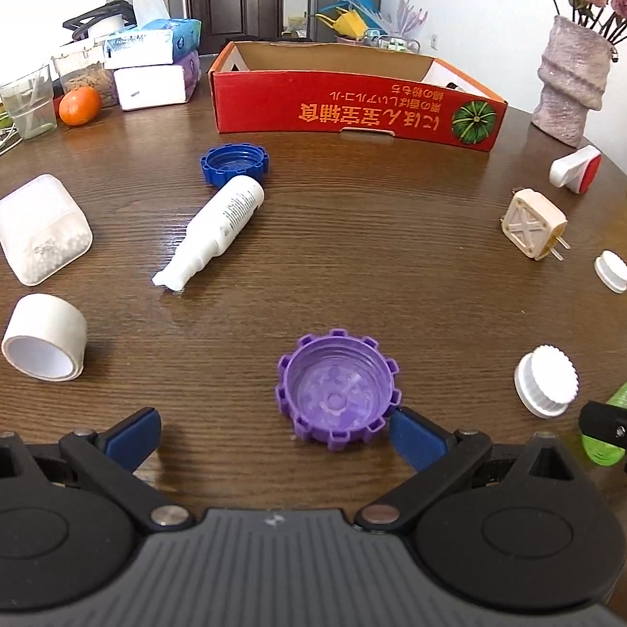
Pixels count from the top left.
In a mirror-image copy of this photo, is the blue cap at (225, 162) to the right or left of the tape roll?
left
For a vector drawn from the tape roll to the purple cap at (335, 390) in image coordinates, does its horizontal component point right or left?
right
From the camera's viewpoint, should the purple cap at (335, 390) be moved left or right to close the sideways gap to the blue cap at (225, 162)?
left
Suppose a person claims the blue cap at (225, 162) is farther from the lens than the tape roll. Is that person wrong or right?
right
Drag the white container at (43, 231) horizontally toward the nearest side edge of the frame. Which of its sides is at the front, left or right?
left
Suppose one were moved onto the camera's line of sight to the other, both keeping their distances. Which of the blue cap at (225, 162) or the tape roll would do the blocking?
the tape roll
